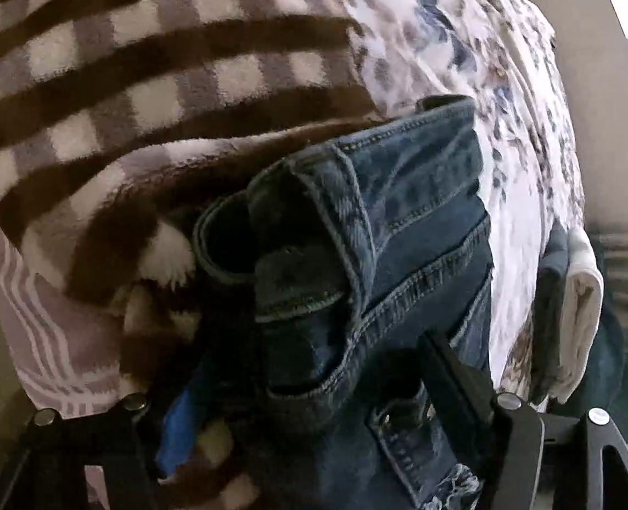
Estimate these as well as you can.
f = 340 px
1. The surface at x=334, y=5 vs the surface at x=175, y=23, which is nearer the lens?
the surface at x=175, y=23
2. What depth does the camera see the surface at x=561, y=71 at?
~114.7 cm
3. How far does the surface at x=288, y=381 lie from the point of view of this shot?
~8.6 cm
4. How far does the surface at x=509, y=146 sit from the surface at x=334, y=5?
~30.6 cm
